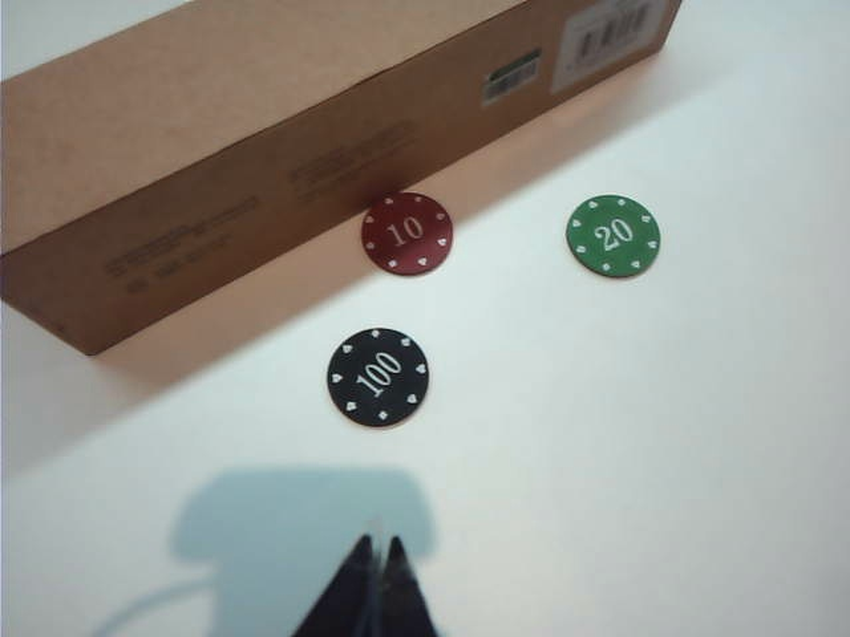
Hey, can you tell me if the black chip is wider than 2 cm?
Yes

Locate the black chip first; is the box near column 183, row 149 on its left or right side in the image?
Left

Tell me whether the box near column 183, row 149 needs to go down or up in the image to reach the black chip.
Down

